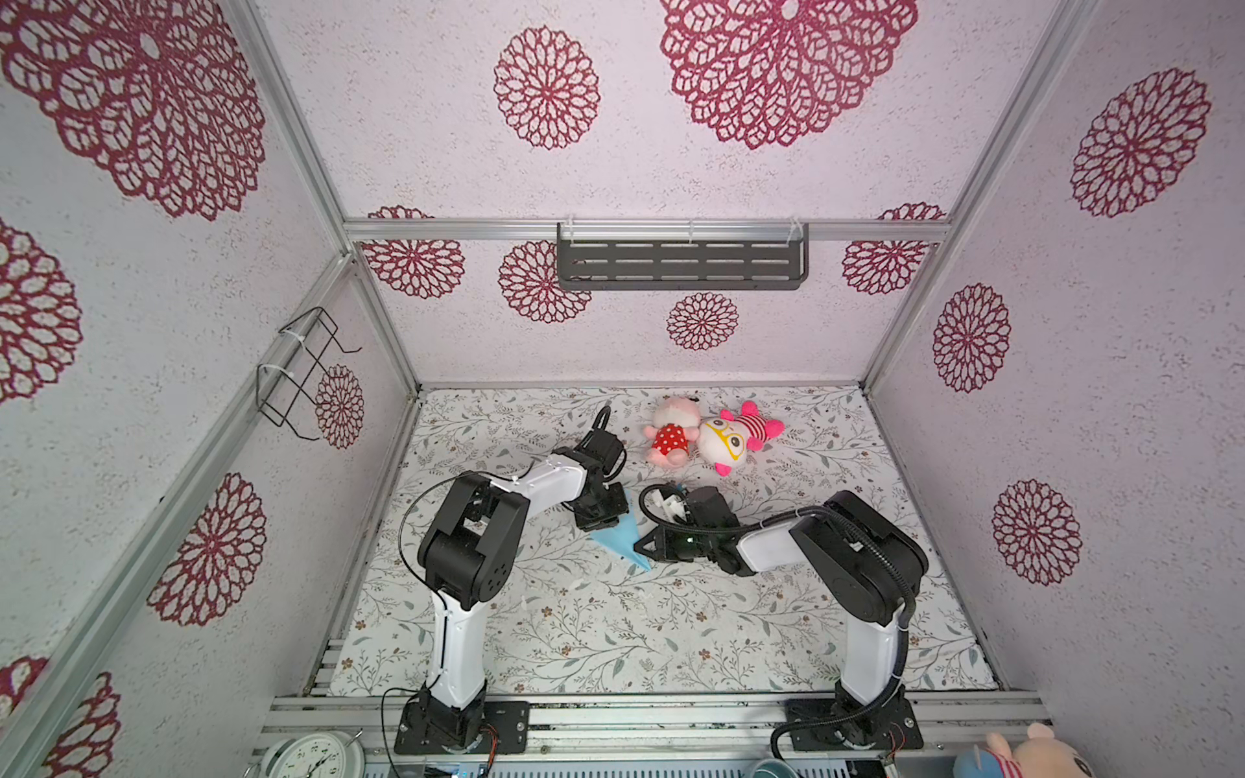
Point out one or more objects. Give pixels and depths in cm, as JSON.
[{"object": "yellow face plush doll", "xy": [724, 439], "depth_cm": 102.5}, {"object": "pink plush doll red dress", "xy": [676, 420], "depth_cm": 108.2}]
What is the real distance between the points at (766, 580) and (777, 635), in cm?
9.9
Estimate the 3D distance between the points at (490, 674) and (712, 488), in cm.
48.5
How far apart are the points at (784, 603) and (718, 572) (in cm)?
13.0
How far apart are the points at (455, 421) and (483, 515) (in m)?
0.641
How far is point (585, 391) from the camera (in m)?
1.232
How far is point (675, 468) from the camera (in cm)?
106.9
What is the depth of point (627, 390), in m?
1.236
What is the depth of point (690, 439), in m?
1.062
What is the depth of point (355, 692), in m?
0.792
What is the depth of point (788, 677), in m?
0.806
